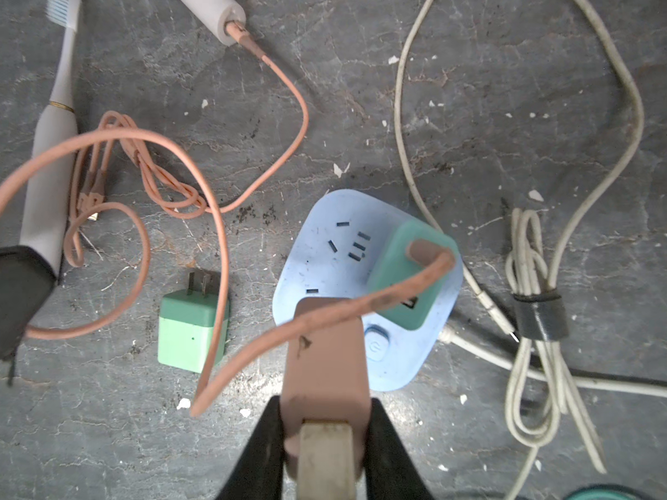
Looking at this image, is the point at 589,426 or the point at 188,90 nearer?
the point at 589,426

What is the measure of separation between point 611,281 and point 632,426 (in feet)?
0.274

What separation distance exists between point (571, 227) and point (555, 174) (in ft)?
0.127

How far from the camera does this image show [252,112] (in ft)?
0.654

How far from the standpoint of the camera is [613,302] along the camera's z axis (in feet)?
0.570

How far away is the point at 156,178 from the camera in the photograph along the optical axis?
0.198m

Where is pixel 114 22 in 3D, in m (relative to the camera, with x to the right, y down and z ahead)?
(-0.169, -0.163, 0.212)

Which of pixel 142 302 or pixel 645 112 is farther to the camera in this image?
pixel 142 302

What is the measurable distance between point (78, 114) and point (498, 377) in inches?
14.20

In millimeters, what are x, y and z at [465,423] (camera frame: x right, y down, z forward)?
(87, 108, 188)

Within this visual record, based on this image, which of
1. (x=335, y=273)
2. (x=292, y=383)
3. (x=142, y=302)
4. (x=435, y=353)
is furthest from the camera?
(x=142, y=302)

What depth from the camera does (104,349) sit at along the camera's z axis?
0.737 ft

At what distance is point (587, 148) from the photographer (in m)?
0.172

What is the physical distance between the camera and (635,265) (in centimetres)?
17.1

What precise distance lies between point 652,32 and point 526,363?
0.629ft

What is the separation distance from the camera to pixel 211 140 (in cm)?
20.5

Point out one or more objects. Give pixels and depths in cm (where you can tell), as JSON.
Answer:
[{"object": "pink plug adapter", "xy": [324, 347]}, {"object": "bundled white cord", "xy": [531, 277]}, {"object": "strip", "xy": [319, 260], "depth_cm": 16.7}, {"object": "loose green adapter", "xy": [189, 333], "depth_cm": 18.4}]

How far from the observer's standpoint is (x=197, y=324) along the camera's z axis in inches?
7.21
